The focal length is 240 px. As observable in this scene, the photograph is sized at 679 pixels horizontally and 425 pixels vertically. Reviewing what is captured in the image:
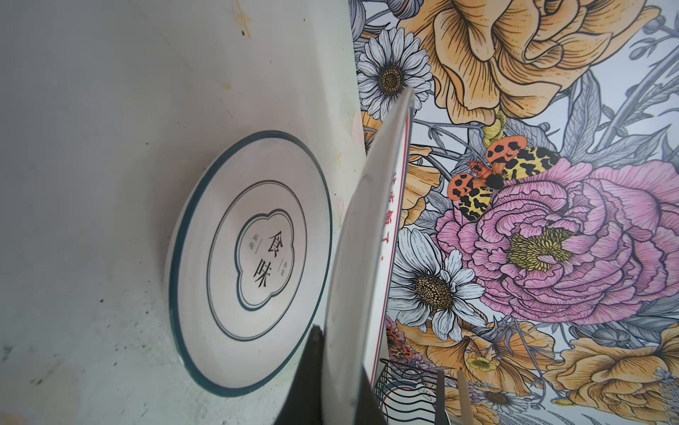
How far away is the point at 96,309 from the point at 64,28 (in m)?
0.12

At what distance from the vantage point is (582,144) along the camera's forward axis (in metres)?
0.33

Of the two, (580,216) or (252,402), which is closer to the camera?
(252,402)

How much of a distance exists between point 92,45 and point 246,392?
20.3 cm

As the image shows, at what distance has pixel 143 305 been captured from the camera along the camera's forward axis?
0.13 m

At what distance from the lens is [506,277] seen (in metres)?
0.48

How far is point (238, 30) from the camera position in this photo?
0.18m

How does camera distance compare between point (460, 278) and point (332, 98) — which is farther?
point (460, 278)

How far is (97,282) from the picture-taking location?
115 millimetres

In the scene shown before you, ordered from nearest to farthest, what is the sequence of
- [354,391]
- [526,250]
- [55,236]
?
[354,391]
[55,236]
[526,250]

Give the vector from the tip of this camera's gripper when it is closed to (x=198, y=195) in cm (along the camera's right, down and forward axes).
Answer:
(-6.7, -5.5, 2.8)

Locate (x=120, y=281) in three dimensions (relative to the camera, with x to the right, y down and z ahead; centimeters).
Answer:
(-10.8, 3.7, 12.2)

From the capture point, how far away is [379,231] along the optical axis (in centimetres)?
7.6

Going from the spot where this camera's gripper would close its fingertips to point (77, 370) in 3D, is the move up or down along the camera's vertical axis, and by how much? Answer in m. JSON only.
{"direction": "down", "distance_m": 0.020}

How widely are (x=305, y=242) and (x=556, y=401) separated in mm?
800

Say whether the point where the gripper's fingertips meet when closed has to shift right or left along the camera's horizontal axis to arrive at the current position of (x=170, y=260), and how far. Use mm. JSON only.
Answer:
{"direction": "left", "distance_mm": 74}

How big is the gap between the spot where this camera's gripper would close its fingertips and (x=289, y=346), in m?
0.14

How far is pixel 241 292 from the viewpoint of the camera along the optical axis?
17.0cm

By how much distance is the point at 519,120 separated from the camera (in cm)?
34.6

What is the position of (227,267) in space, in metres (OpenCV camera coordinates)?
(-0.068, 0.038, 0.156)

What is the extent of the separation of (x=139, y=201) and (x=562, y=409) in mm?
953

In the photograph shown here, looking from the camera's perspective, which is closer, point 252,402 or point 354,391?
point 354,391

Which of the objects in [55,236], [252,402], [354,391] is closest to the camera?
[354,391]

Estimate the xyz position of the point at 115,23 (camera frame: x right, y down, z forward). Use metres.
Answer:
(-0.105, -0.083, 0.116)

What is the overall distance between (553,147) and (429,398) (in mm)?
542

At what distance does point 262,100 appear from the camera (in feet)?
0.69
